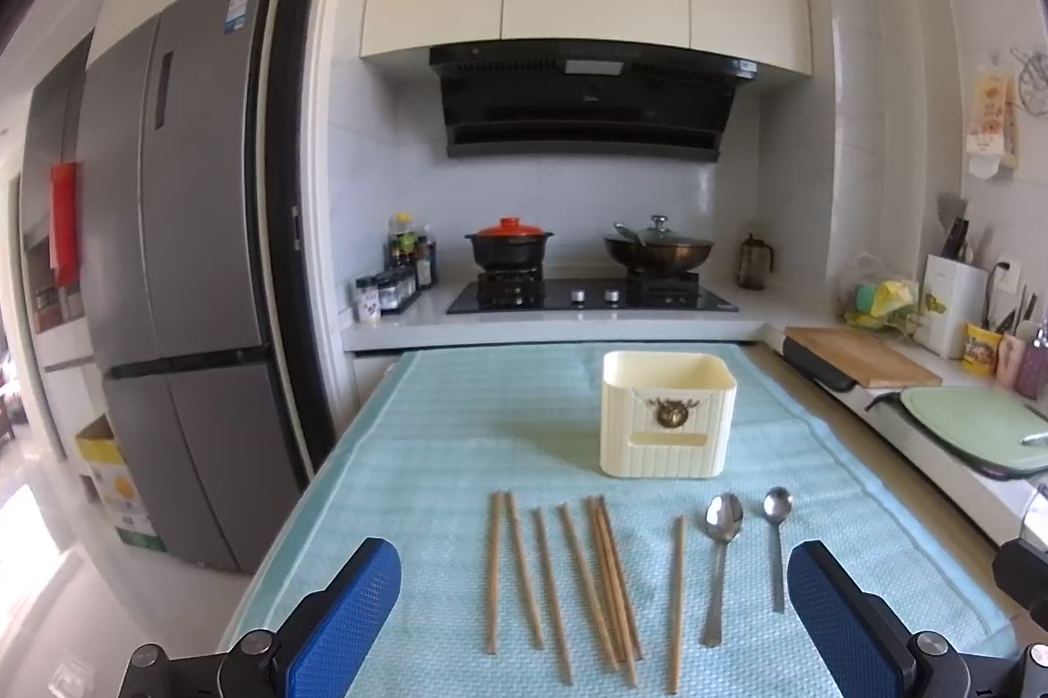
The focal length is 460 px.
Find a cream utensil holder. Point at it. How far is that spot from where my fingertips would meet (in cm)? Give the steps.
Where the fingertips would meet: at (590, 532), depth ≈ 13.1 cm
Cream utensil holder: at (668, 404), depth ≈ 52.9 cm
Forward = object depth - fingertip depth = 52.9 - 13.1 = 39.8 cm
Right of the fingertips ≈ 8.9 cm
Down from the fingertips ≈ -4.3 cm
Distance = sqrt(forward^2 + right^2 + down^2) = sqrt(39.8^2 + 8.9^2 + (-4.3)^2) = 41.0 cm
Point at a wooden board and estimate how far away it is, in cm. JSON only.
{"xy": [851, 350], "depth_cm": 83.7}
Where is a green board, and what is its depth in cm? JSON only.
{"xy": [984, 424], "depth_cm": 54.9}
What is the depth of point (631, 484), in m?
0.565
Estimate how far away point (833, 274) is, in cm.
112.2
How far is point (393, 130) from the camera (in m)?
1.199
